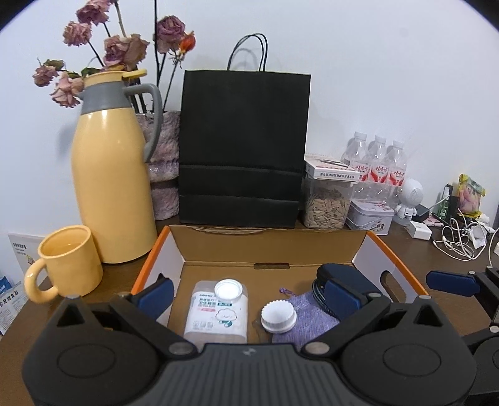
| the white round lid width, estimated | 4 cm |
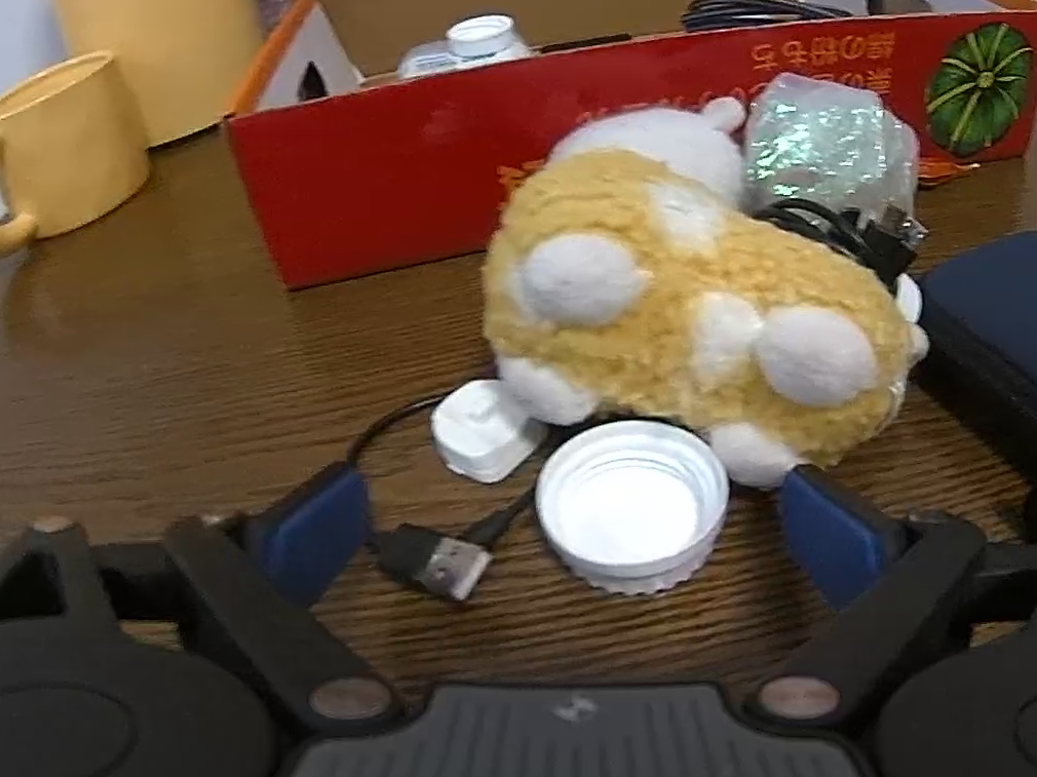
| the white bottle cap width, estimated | 4 cm |
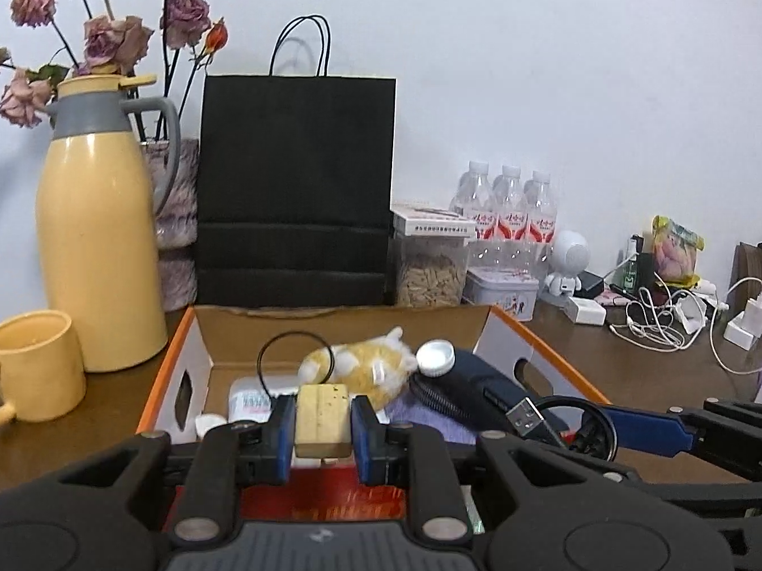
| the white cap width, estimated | 3 cm |
